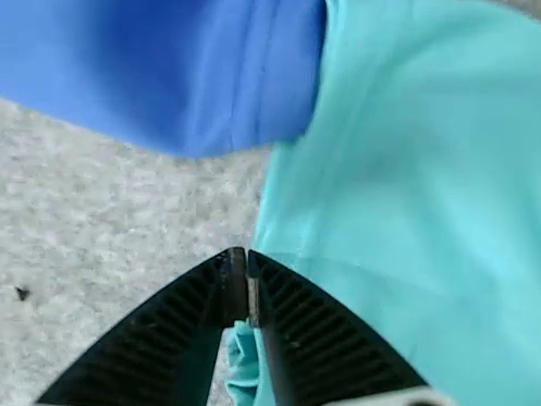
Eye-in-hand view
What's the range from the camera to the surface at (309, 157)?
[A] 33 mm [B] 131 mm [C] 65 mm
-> [B] 131 mm
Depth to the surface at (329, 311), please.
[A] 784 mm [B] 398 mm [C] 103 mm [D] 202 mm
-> [C] 103 mm
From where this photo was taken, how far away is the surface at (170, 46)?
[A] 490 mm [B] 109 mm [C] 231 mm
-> [B] 109 mm
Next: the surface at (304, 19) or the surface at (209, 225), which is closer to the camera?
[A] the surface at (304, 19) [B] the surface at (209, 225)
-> [A] the surface at (304, 19)
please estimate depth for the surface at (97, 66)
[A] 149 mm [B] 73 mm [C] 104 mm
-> [C] 104 mm
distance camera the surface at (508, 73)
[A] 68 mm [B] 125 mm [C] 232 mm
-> [B] 125 mm
